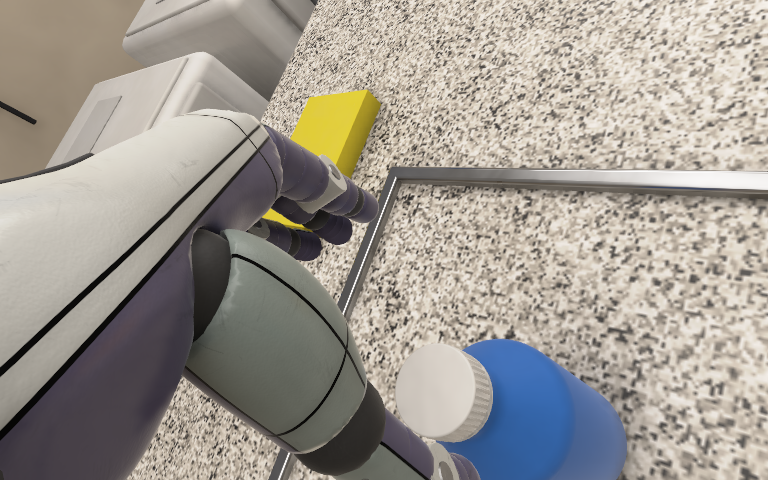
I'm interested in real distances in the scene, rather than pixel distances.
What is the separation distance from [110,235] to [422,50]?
689 mm

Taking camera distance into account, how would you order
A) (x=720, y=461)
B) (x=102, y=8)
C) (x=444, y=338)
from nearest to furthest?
(x=720, y=461)
(x=444, y=338)
(x=102, y=8)

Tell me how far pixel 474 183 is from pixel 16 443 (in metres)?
0.499

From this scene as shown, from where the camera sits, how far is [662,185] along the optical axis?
1.302 ft

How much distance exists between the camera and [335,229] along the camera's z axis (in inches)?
8.07

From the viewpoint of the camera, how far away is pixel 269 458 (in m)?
0.537

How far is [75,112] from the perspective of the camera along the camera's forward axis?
2.257 meters

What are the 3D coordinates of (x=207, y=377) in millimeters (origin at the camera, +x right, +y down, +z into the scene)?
(-31, 24, 82)

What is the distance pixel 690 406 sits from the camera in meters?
0.334

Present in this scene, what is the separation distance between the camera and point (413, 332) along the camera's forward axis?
0.494m

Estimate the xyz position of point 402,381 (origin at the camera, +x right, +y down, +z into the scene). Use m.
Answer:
(0.009, 0.067, 0.222)

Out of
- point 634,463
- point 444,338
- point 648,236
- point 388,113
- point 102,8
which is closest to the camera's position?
point 634,463

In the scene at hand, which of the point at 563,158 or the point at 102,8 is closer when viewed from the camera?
the point at 563,158

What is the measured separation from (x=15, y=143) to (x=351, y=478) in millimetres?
2634

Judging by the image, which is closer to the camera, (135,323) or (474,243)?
(135,323)

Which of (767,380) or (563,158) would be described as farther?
(563,158)

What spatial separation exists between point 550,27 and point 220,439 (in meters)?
0.654

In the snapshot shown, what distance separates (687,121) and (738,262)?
0.459ft

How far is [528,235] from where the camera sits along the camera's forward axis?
463 mm

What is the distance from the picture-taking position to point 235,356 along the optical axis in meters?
0.080

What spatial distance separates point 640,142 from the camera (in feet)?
1.430

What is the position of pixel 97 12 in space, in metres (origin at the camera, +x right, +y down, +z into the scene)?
(-1.398, -1.110, 2.278)

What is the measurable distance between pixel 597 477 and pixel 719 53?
1.270ft
